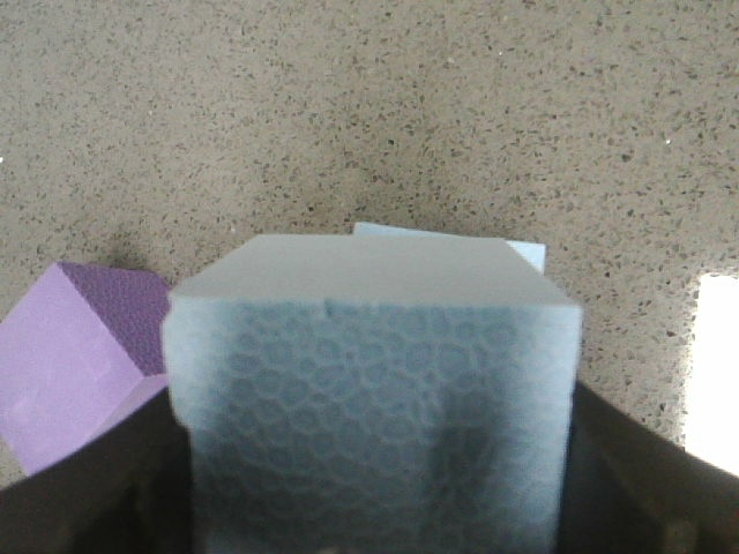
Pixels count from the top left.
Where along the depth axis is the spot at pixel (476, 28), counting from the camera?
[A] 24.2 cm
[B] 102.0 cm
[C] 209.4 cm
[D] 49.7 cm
[A] 24.2 cm
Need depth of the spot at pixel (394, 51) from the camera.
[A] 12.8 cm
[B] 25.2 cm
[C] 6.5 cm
[B] 25.2 cm
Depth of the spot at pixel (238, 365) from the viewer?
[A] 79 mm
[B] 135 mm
[A] 79 mm
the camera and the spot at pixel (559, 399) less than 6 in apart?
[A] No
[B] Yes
[B] Yes
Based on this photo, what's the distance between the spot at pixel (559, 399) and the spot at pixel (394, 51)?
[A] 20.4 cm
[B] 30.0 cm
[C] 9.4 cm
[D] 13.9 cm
[A] 20.4 cm
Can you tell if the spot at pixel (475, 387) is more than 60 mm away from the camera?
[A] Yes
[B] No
[A] Yes
